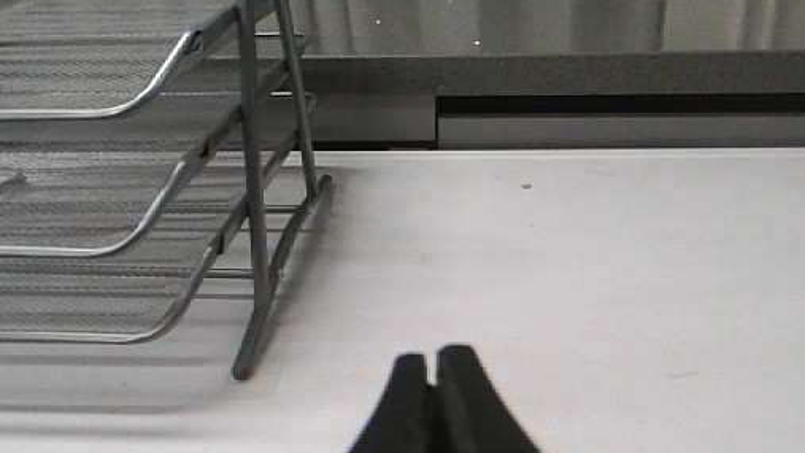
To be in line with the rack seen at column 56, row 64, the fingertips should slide 23 centimetres to the left.
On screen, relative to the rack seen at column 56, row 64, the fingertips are lower.
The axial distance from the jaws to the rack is 37 centimetres.
